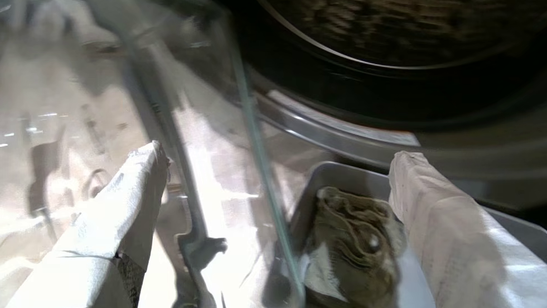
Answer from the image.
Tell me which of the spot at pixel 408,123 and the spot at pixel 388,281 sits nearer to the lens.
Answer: the spot at pixel 408,123
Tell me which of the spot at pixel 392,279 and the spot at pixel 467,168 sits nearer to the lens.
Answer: the spot at pixel 467,168
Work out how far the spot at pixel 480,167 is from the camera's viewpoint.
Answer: 438 mm
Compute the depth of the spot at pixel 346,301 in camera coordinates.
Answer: 745 mm
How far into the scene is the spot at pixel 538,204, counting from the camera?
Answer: 483 mm
